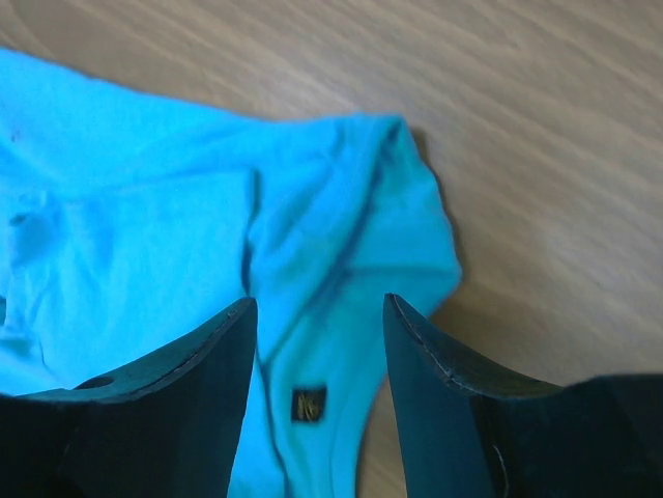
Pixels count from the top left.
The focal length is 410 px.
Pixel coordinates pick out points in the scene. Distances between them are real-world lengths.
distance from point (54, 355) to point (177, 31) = 20.6 centimeters
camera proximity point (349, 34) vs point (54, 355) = point (349, 34)
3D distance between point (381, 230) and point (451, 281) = 3.7 centimeters
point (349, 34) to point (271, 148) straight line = 6.0 centimeters
